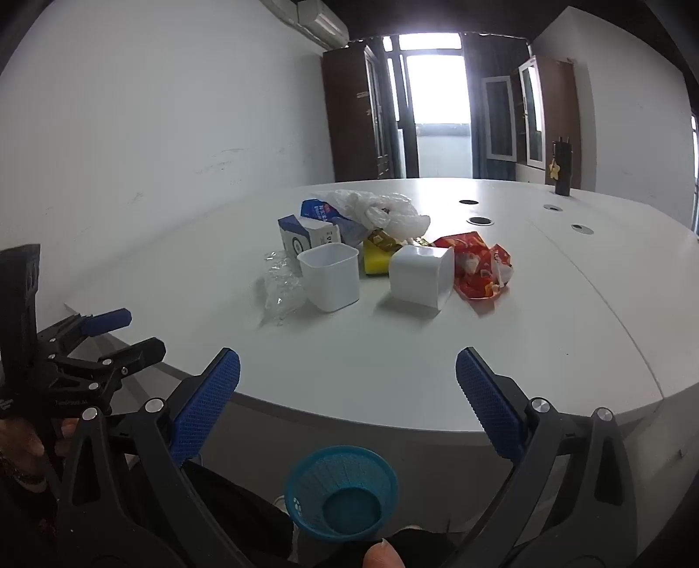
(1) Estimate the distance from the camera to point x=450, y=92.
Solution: 2.626 metres.
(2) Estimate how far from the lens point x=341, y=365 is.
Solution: 0.227 metres.
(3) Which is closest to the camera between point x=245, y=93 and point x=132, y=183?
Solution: Point x=132, y=183.
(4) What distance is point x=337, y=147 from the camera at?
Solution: 2.390 metres.
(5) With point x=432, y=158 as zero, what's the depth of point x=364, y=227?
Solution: -2.804 metres.
